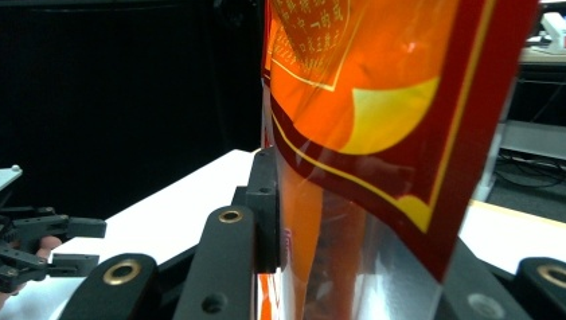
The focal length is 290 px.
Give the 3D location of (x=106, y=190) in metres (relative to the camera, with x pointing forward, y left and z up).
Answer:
(1.131, 0.685, -0.118)

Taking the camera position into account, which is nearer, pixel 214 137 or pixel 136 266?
pixel 136 266

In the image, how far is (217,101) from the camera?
58.76 inches

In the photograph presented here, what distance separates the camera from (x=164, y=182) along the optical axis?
1.324 metres

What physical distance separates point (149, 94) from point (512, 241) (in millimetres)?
1254

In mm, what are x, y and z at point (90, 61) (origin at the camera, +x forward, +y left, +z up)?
(1023, 678, 349)

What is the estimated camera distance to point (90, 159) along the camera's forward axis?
1.072m

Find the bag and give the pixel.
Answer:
(362, 133)

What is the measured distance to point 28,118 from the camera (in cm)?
92.0

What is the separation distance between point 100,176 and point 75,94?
307mm

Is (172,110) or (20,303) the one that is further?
(172,110)

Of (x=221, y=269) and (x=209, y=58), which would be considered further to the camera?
(x=209, y=58)

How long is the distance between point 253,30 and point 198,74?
38.2cm

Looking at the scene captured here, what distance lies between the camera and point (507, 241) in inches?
14.72

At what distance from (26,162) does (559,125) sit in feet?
7.009

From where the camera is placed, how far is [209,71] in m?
1.420

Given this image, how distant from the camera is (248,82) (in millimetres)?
1594

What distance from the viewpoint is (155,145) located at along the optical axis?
1.266 m
